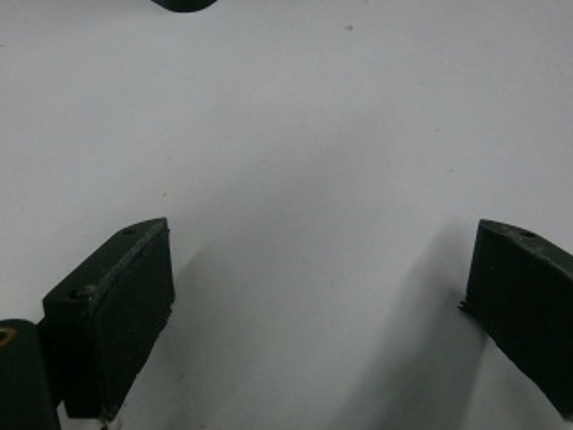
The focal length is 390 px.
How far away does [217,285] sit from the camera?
111 millimetres

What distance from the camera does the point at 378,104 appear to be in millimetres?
143

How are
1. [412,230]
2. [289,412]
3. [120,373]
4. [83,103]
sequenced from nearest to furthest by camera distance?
[120,373]
[289,412]
[412,230]
[83,103]

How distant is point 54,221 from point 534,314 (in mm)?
129

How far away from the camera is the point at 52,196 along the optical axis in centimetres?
12.4

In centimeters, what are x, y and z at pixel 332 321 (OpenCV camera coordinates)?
(1.3, 2.9, 10.7)

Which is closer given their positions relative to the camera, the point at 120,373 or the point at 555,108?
the point at 120,373

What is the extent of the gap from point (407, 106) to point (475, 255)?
2.90 inches

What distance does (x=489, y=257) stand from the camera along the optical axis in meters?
0.08

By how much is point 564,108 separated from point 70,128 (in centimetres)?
18.0

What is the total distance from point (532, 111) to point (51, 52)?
187 mm

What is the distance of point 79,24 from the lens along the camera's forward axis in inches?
6.34

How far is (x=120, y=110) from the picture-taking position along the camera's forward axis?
14.1cm

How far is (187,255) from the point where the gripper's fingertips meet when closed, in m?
0.04

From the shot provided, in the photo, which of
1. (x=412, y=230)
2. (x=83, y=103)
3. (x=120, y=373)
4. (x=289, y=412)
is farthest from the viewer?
(x=83, y=103)

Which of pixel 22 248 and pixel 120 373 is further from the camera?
pixel 22 248

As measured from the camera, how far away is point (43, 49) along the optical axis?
154 millimetres

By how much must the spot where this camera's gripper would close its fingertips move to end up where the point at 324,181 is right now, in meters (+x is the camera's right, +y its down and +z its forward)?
(0.003, -0.018, 0.014)

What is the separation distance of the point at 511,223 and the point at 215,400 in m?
0.10

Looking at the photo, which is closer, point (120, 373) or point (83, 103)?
point (120, 373)

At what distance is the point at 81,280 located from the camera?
6.5 centimetres

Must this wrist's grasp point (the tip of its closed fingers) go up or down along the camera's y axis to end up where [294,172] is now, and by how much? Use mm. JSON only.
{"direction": "up", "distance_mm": 22}

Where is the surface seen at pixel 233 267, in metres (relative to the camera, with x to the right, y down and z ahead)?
(-0.015, 0.015, 0.114)

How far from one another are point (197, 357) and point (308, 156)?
0.07 m

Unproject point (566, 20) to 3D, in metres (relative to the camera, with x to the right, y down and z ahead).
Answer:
(0.121, -0.084, 0.166)

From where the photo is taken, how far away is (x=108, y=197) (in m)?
0.12

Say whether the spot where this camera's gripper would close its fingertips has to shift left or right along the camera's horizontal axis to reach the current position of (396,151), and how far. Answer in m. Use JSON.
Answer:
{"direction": "right", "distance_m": 0.028}
